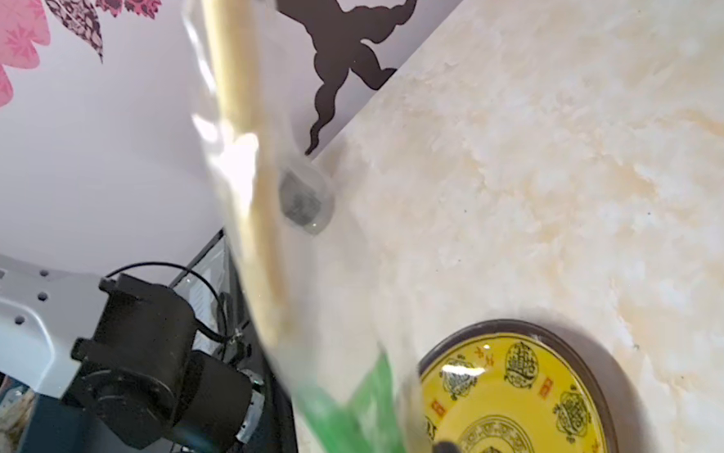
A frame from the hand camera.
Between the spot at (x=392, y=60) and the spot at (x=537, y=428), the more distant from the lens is the spot at (x=392, y=60).
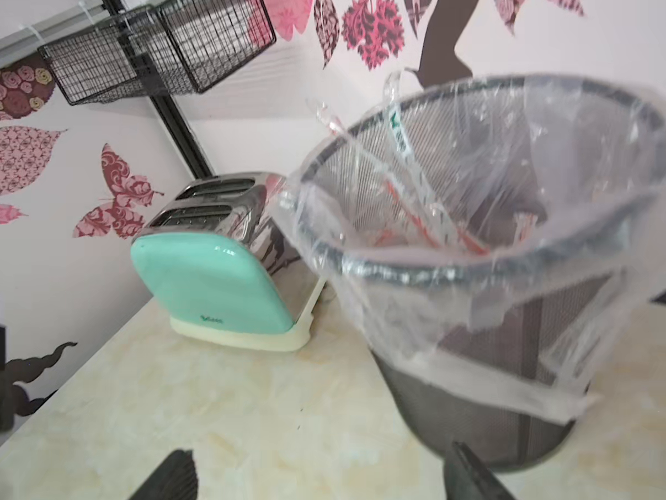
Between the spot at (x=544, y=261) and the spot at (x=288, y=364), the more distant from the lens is the spot at (x=288, y=364).
